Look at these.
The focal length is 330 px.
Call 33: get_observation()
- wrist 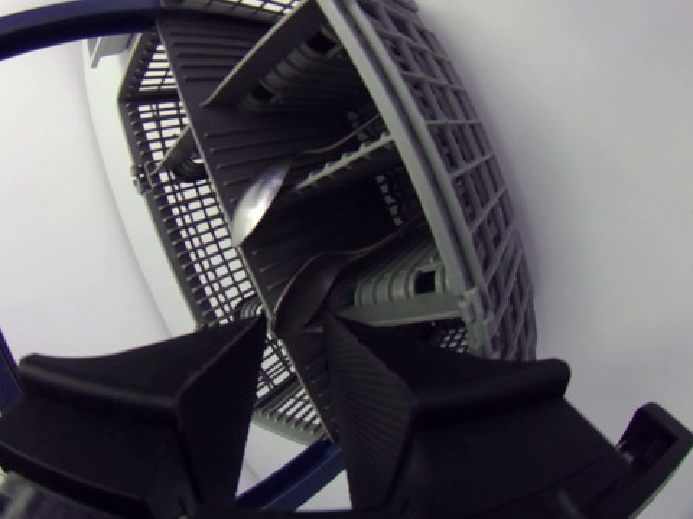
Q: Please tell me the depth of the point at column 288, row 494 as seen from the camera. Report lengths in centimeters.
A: 9.0 centimeters
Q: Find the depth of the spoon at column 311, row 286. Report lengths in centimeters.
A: 12.8 centimeters
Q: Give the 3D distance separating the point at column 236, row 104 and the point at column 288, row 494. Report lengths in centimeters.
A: 15.6 centimeters
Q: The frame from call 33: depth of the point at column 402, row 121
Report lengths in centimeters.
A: 7.5 centimeters
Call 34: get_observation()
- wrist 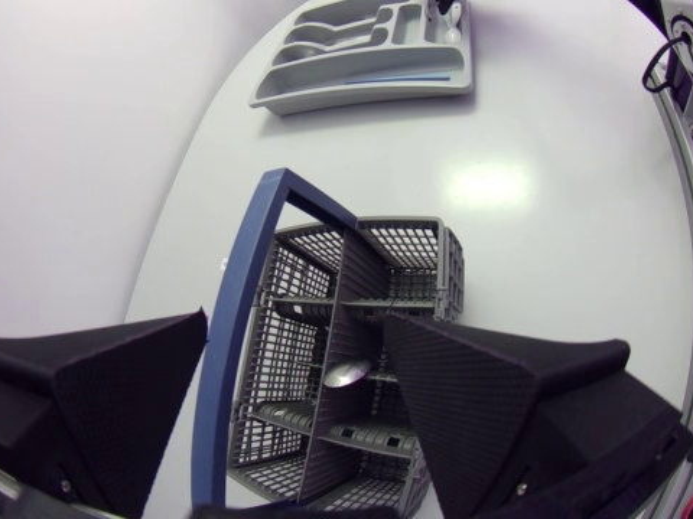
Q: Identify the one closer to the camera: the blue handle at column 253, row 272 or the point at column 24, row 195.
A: the blue handle at column 253, row 272
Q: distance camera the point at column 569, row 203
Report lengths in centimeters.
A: 27.8 centimeters
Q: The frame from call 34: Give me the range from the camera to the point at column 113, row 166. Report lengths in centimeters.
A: 51.4 centimeters
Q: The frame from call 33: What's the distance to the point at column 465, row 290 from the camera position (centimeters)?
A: 8.0 centimeters
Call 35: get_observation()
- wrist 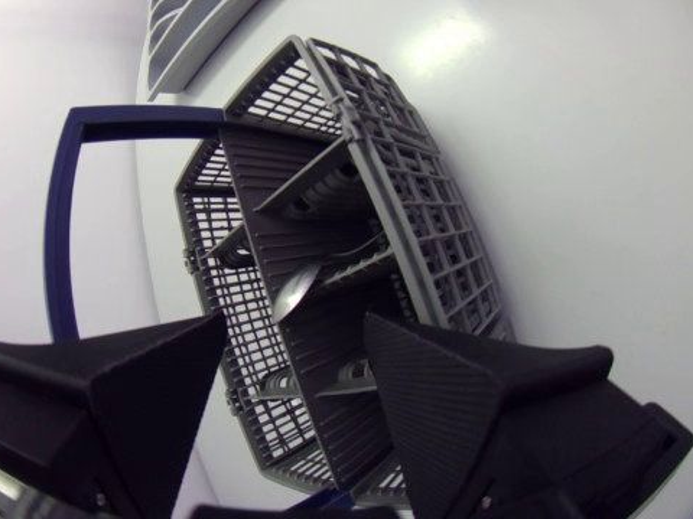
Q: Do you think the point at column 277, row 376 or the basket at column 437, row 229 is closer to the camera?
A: the basket at column 437, row 229
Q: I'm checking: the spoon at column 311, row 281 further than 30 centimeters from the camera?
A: nope
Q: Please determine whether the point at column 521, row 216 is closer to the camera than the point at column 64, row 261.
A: nope
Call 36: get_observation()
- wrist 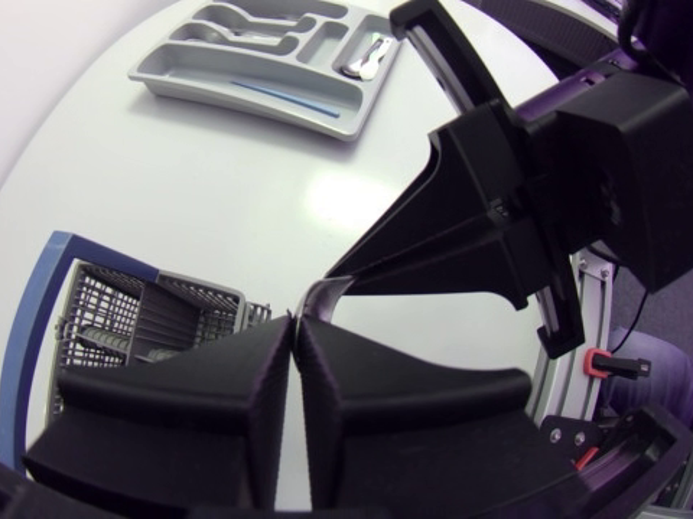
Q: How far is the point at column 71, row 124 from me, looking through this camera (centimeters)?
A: 38.4 centimeters
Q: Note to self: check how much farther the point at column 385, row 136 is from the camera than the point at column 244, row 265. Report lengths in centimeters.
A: 6.1 centimeters
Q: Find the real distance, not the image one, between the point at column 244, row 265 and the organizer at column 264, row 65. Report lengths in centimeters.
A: 27.6 centimeters
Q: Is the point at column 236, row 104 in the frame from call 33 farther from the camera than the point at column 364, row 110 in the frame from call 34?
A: nope
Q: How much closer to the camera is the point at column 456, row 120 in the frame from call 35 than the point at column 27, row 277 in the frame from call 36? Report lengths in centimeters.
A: 9.6 centimeters
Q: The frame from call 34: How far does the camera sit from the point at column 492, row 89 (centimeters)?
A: 35.6 centimeters
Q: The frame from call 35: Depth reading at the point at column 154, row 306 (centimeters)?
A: 59.1 centimeters
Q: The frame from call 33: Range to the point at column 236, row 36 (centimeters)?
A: 13.0 centimeters
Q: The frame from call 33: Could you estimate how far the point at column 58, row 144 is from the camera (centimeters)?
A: 45.2 centimeters
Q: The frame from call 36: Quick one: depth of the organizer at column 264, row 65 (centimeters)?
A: 37.7 centimeters
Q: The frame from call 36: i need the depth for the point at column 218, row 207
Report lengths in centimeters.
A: 34.3 centimeters
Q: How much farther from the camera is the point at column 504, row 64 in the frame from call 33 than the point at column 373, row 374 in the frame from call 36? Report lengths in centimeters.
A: 8.5 centimeters
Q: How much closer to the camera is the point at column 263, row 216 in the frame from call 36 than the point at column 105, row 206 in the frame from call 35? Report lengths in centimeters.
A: 20.4 centimeters
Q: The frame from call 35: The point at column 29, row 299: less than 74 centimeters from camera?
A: yep
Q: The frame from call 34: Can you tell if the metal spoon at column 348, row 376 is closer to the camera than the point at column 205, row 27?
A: yep
